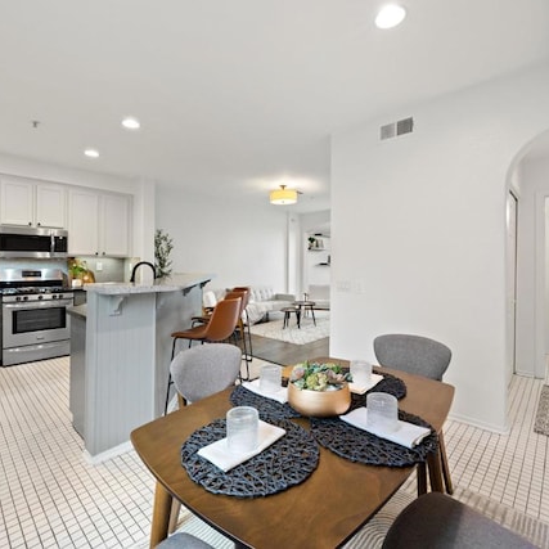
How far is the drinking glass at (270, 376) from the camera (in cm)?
152.5
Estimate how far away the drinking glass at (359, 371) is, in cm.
159.2
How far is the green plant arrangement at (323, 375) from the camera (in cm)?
131.8
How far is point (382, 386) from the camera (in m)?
1.531
